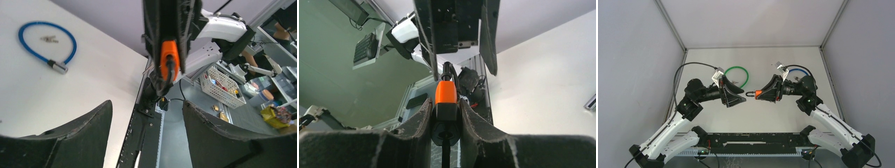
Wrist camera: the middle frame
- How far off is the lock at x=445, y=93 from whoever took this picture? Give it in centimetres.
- 12 centimetres
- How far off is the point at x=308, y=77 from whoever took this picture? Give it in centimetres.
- 135 centimetres
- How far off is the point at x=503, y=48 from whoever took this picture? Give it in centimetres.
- 79 centimetres
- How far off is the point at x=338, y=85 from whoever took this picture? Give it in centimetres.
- 141 centimetres
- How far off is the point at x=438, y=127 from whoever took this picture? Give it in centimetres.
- 10 centimetres
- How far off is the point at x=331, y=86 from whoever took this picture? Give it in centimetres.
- 142 centimetres
